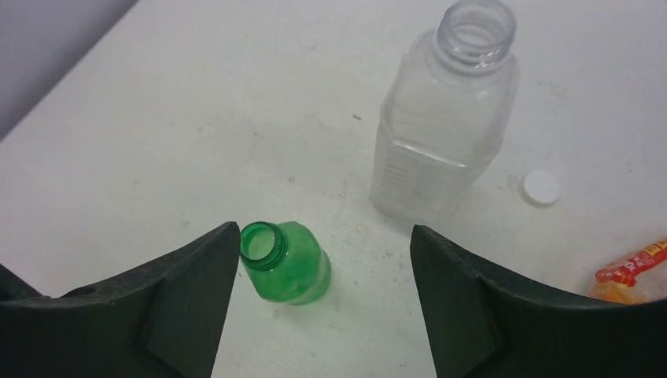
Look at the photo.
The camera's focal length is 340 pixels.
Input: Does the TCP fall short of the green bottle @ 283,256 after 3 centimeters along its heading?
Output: no
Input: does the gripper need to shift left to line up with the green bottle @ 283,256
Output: yes
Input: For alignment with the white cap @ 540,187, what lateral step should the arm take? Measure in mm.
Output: 226 millimeters right to line up with the white cap @ 540,187.
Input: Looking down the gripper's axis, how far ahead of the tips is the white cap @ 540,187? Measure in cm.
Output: 15.0 centimeters or so.
